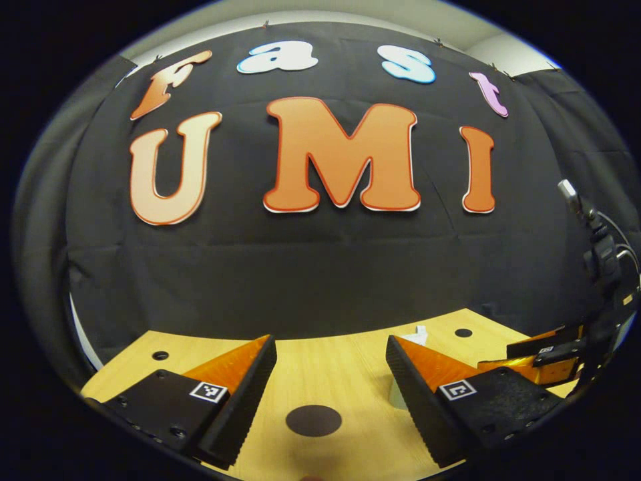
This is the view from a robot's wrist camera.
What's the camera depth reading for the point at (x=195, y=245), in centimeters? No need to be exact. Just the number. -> 47
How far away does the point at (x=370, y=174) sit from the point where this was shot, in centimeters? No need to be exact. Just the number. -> 48
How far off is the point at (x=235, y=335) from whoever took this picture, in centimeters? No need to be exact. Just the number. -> 53
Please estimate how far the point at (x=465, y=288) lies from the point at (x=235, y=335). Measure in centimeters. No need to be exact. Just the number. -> 78
